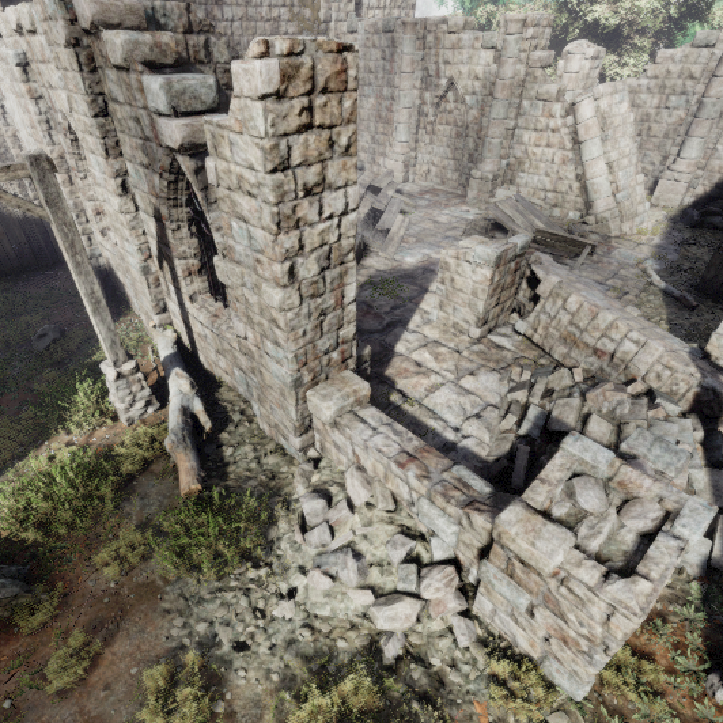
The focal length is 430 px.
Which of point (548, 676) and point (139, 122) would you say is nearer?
point (548, 676)

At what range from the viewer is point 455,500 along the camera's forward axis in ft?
17.5

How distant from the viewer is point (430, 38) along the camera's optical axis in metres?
18.0

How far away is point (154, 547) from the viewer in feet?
20.0

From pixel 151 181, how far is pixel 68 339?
6.02m

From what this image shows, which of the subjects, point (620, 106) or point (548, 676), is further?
point (620, 106)

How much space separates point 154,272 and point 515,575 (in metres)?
9.07

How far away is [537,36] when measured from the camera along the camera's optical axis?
50.7 ft

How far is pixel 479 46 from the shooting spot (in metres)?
16.8

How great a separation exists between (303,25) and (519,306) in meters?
17.8

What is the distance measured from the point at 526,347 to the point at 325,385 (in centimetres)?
532

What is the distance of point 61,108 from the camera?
32.1 ft

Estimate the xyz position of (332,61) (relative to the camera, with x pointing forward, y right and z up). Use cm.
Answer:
(465, -31, 310)

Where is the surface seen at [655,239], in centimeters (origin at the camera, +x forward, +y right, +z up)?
(1510, 978, 401)

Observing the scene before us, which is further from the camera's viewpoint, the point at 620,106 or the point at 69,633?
the point at 620,106

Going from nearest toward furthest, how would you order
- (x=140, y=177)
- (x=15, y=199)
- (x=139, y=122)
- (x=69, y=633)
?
(x=69, y=633) → (x=15, y=199) → (x=139, y=122) → (x=140, y=177)

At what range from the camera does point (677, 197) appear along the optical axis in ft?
58.5

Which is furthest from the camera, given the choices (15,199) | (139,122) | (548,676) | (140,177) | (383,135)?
(383,135)

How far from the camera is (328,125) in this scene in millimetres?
4942

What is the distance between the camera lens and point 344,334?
6.71m

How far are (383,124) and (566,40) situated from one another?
433 inches

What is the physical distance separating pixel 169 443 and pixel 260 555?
98.7 inches

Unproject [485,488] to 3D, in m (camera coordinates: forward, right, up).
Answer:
(5.64, 1.60, -1.66)
